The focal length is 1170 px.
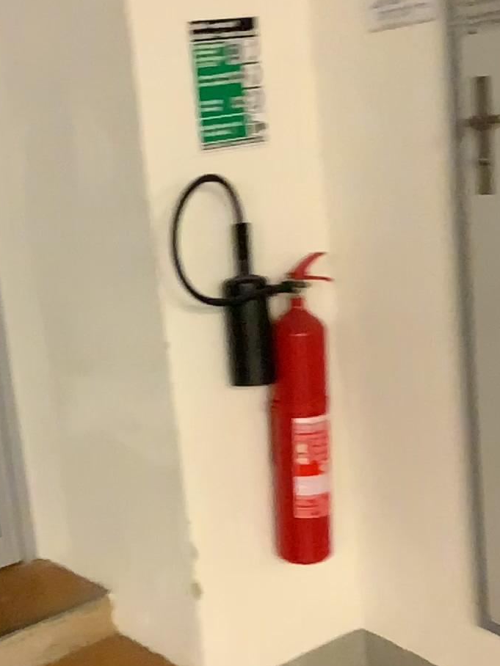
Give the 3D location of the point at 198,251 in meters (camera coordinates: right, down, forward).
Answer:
(-0.12, -0.19, 2.69)

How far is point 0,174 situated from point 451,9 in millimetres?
1278

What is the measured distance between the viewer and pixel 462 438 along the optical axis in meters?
2.64

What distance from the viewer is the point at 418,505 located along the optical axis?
2830 millimetres

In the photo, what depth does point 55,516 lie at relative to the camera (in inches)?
127

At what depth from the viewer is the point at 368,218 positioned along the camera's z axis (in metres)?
2.77

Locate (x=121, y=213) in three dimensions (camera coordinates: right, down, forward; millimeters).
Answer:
(-295, -274, 2680)

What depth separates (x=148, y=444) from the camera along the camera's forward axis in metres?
2.78

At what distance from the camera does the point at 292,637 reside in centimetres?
299

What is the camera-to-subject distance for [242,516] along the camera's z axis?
284 cm

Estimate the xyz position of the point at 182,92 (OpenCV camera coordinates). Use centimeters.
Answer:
(-15, -54, 263)

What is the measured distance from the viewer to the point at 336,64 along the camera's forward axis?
277 cm

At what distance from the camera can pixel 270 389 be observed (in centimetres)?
273
